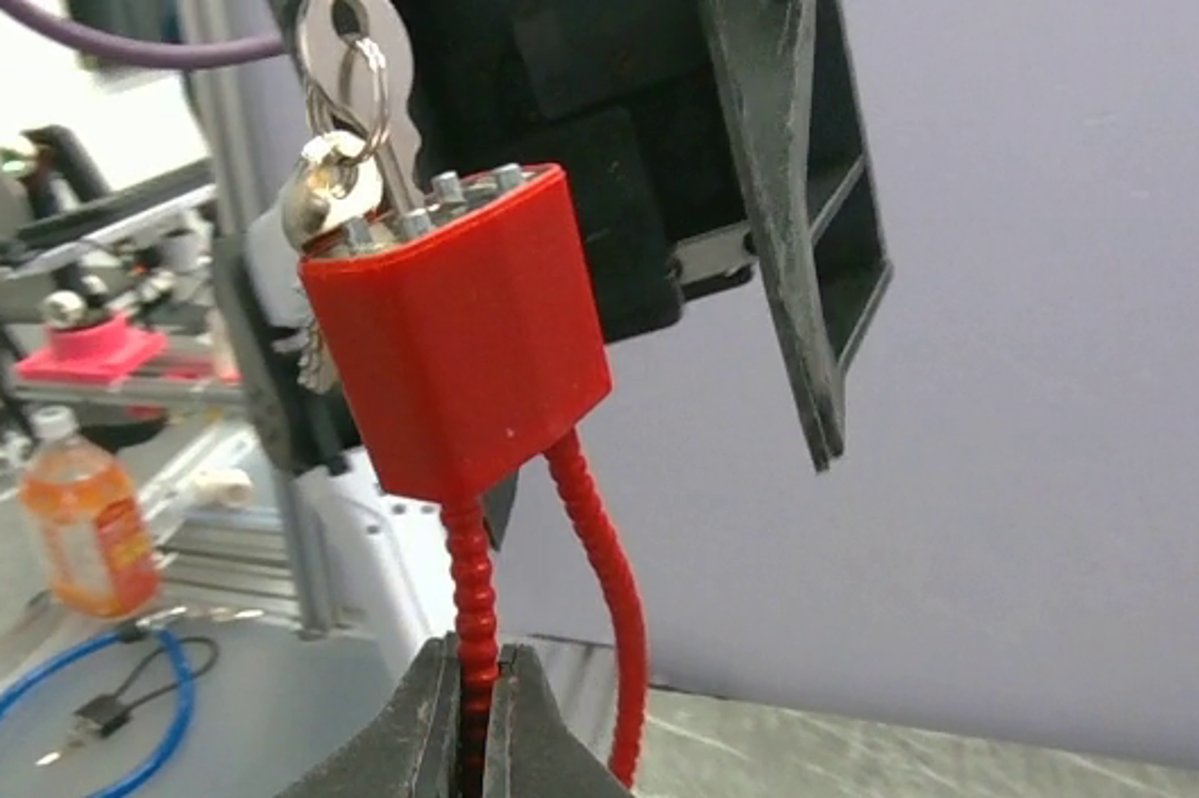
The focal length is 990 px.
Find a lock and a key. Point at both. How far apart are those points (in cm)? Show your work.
Lock: at (447, 284), depth ≈ 10.9 cm
Key: at (334, 191), depth ≈ 10.8 cm
Difference across the image ≈ 1.6 cm
Depth difference = 10.9 - 10.8 = 0.1 cm
Straight-line distance = sqrt(difference across the image^2 + depth difference^2) = sqrt(1.6^2 + 0.1^2) = 1.6 cm
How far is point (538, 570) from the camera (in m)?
0.863
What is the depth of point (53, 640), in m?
0.910
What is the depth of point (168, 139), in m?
3.521
